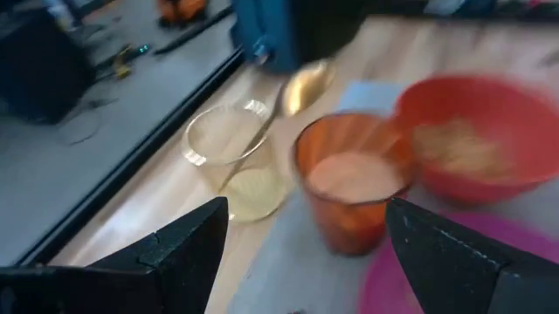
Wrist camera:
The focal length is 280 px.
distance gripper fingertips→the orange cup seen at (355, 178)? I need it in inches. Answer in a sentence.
The separation between the fingertips and the orange cup seen at (355, 178) measures 5.3in.
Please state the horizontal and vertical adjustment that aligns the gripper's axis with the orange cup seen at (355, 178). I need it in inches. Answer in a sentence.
The in-plane displacement from the gripper axis to the orange cup seen at (355, 178) amounts to 2.0in right and 1.5in down.
